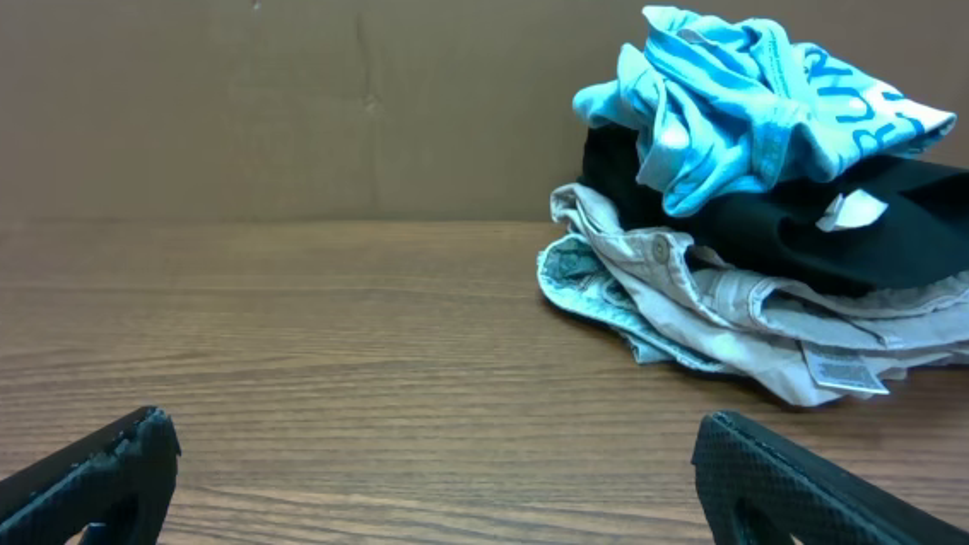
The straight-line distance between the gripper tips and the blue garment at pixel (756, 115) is 12 inches.
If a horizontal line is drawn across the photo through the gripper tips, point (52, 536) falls below it.
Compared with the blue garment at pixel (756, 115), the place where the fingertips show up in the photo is lower.
